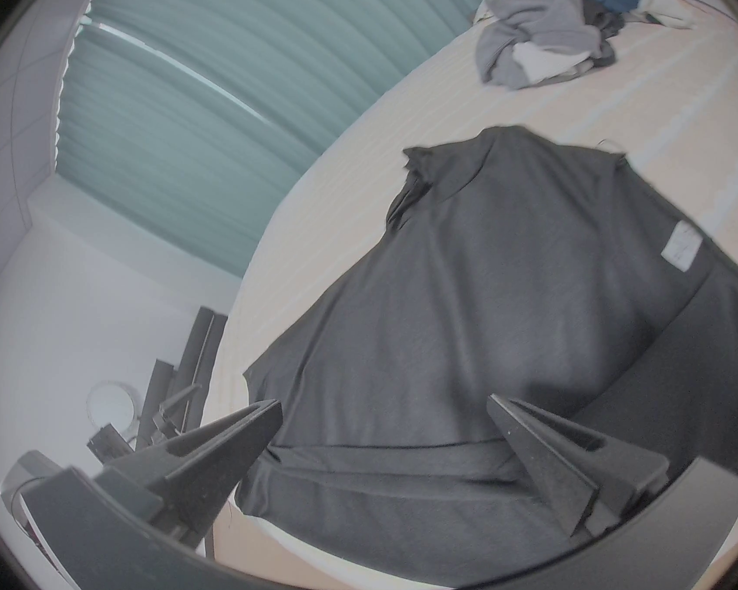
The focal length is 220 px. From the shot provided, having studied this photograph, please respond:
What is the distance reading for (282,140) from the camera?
48.89 inches

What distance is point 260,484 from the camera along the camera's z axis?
0.255 metres

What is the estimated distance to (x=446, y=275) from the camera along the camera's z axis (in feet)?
0.632

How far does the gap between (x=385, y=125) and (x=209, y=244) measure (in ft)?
6.846

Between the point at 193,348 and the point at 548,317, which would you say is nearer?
the point at 548,317

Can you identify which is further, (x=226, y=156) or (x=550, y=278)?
(x=226, y=156)

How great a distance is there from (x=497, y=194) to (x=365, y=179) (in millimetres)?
323

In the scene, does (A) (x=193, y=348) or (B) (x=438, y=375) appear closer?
(B) (x=438, y=375)

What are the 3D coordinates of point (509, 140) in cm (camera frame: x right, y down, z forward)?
(14.1, -15.6, 17.4)

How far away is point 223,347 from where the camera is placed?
79.7 centimetres

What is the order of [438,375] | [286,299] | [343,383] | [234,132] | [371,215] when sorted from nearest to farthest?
[438,375] → [343,383] → [371,215] → [286,299] → [234,132]

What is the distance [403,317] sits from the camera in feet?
0.684

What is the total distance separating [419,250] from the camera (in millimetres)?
230

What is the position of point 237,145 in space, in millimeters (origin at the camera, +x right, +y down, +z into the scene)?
(-904, -1000, 1226)

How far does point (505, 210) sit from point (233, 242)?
2284mm

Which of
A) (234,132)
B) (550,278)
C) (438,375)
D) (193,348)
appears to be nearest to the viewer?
(550,278)

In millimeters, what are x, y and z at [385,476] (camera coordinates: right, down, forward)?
(12, 143, 149)

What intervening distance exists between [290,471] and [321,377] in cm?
13.1

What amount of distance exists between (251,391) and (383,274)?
37.6cm

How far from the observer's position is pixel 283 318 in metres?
0.445

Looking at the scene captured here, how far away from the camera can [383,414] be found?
0.586ft

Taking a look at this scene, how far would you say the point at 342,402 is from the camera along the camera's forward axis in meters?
0.218

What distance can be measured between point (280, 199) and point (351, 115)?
2.673 ft
